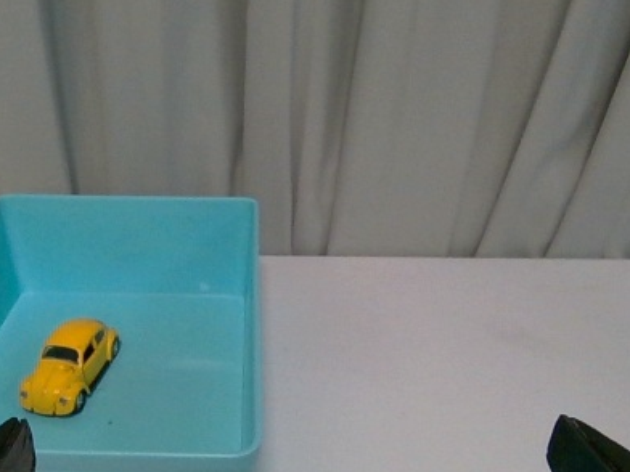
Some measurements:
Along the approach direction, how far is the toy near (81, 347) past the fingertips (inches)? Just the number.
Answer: 12.2
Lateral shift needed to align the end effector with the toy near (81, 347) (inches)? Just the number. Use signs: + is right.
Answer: -4.5
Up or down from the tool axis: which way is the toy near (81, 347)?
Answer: down
